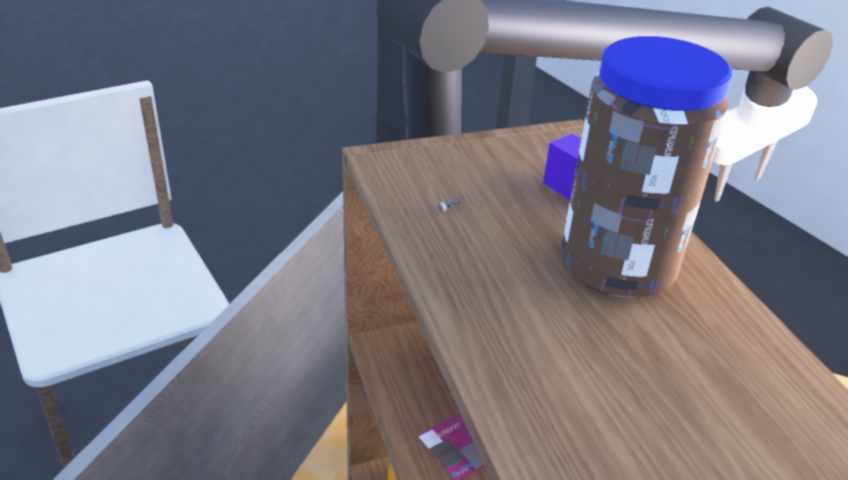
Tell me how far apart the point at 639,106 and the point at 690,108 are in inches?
1.03

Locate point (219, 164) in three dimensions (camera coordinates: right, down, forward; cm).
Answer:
(-80.8, -29.8, 315.5)

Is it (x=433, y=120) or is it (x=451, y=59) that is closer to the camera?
(x=451, y=59)

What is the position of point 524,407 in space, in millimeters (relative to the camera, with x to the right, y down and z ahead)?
(54, 90, 426)

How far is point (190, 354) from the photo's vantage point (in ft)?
3.432

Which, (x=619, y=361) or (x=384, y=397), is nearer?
(x=619, y=361)

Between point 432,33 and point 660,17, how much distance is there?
0.852 feet

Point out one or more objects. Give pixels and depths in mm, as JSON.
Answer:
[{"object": "jar", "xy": [643, 163], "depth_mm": 441}]

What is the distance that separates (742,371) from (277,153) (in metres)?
2.925

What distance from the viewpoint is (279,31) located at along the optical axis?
4.266 meters

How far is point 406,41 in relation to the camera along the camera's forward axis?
677 mm

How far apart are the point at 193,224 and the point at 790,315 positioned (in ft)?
6.678

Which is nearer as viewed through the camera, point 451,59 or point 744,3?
point 451,59

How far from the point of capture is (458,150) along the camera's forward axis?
644 millimetres

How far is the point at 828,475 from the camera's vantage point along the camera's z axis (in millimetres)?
400

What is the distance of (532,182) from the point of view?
0.610 metres

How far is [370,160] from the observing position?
0.625m

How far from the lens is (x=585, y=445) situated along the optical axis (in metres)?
0.408
